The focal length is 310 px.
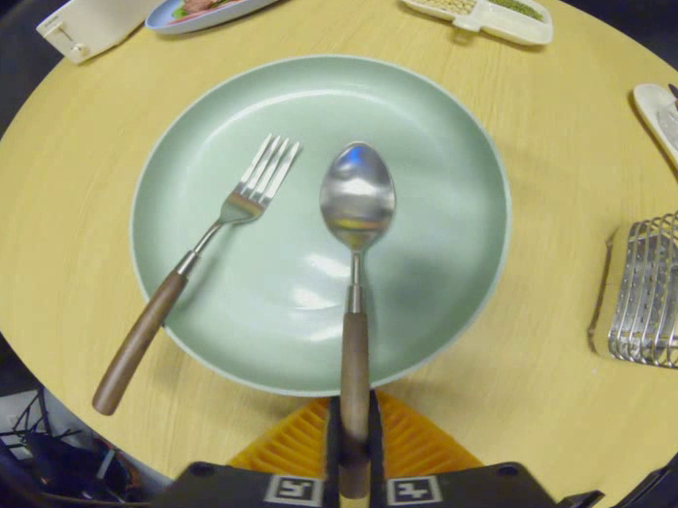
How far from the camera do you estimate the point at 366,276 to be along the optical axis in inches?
6.15

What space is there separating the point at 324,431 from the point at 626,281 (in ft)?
0.594

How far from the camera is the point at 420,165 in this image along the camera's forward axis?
16.2cm

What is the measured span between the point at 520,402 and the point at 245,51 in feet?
1.182

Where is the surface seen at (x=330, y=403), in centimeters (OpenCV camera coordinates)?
(-0.5, 7.6, 12.5)

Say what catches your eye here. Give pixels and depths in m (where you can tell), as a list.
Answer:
- toaster [110,4]
- fork [202,241]: 0.150 m
- big green plate [435,134]: 0.160 m
- spoon [355,194]: 0.150 m
- wooden table [58,222]
- divided snack tray [478,7]

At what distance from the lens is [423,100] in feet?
0.511

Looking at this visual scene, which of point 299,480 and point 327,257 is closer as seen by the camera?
point 299,480

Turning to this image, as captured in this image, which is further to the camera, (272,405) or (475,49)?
(475,49)

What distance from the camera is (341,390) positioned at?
4.80 inches

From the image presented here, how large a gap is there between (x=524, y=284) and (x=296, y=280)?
0.413 feet

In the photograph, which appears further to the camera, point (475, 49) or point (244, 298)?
point (475, 49)

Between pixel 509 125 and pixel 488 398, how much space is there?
19.9 cm

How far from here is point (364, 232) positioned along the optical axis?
0.152 meters

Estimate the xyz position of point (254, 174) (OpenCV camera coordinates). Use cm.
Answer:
(-4.9, -5.2, 16.9)

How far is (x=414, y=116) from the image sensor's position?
0.163 m

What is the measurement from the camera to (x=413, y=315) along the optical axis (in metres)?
0.146

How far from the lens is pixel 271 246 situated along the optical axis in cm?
16.3
